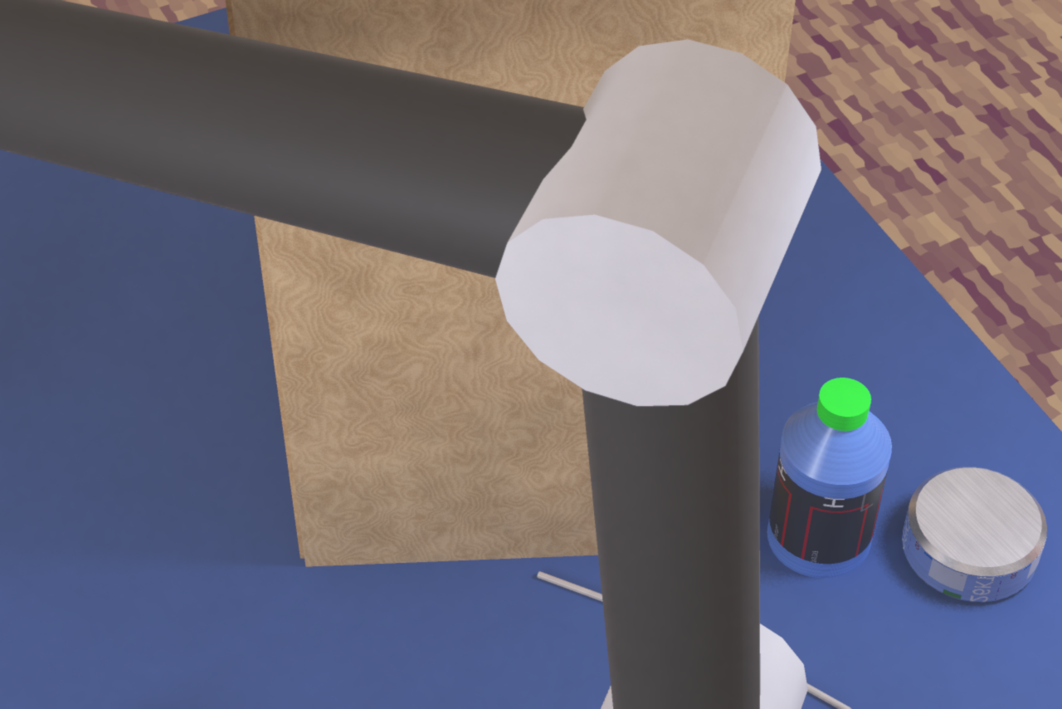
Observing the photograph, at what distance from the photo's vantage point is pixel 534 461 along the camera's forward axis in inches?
46.27

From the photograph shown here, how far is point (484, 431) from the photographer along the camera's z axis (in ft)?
3.781

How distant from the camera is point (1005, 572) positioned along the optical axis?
1.202m

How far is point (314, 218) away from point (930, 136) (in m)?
1.948

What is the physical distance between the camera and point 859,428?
3.819 ft

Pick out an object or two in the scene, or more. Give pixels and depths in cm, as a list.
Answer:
- bottle (829, 482): 116.8 cm

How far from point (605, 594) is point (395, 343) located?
25.5cm

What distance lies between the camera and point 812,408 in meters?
1.181

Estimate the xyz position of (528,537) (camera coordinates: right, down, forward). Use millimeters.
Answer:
(-2, 113, 1231)

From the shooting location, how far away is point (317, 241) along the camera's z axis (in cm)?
103.1

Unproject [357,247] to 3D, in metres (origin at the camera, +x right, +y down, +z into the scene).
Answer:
(-0.091, -0.056, 1.036)

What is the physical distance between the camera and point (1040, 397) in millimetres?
2326

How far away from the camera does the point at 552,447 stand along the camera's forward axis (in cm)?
116.6

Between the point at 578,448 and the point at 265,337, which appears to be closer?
the point at 578,448

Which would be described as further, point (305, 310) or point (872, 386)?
point (872, 386)

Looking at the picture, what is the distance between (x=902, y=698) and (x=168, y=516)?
0.470 meters

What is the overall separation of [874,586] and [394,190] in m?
0.580

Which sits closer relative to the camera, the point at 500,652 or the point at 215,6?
the point at 500,652
